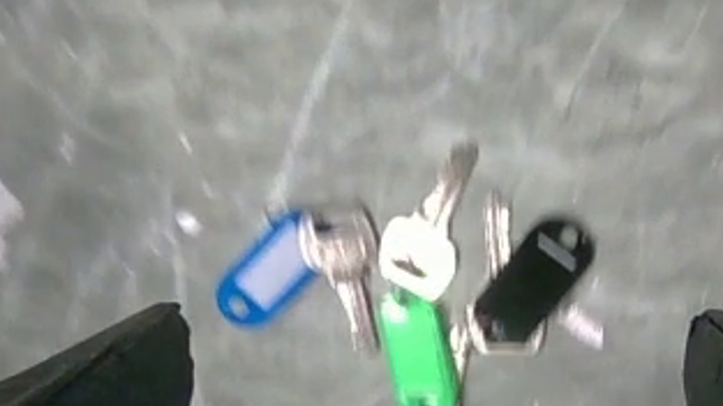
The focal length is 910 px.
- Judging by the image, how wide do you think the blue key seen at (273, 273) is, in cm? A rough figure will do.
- 2 centimeters
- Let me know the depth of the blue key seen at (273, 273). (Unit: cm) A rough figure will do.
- 31 centimeters
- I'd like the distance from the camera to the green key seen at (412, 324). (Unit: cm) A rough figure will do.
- 30 centimeters
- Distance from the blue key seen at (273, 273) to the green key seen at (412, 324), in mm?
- 51 millimeters
